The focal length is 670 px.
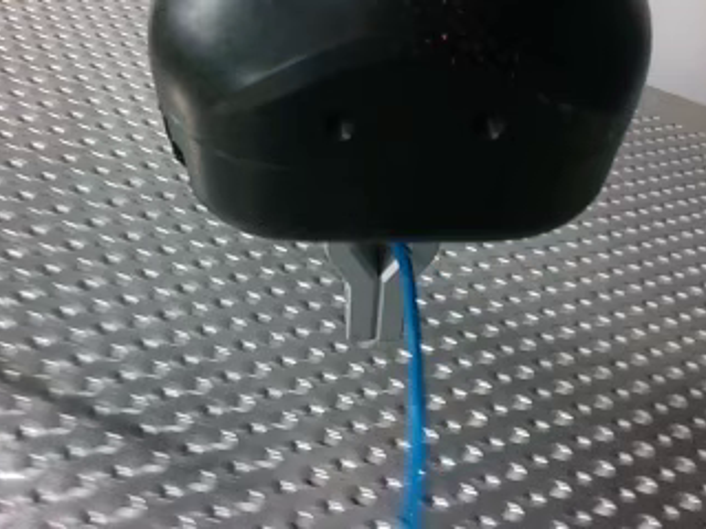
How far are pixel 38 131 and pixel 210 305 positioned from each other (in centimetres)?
16.6

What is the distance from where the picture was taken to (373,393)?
311mm

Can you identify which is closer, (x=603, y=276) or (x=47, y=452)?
(x=47, y=452)

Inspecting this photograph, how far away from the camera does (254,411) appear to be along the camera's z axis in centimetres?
28.6

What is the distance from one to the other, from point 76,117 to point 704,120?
54.0 cm

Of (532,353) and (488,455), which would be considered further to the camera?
(532,353)

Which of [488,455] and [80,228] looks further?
[80,228]

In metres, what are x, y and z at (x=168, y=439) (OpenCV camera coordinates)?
(-0.074, 0.071, 0.267)

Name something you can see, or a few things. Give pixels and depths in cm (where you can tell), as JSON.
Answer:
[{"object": "perforated table", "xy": [71, 331], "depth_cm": 29.4}, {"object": "blue cable", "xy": [415, 430]}]

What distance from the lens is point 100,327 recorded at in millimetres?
300

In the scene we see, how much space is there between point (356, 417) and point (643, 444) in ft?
0.467

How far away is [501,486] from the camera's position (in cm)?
29.0

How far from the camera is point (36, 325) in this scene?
0.291 meters

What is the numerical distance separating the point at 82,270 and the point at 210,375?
0.088m

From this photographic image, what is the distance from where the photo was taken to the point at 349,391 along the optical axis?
30.7cm

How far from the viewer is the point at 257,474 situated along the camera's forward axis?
0.265m

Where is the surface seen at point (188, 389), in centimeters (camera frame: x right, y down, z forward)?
(-7.1, 5.4, 28.7)

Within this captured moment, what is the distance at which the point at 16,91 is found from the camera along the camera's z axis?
0.414 m
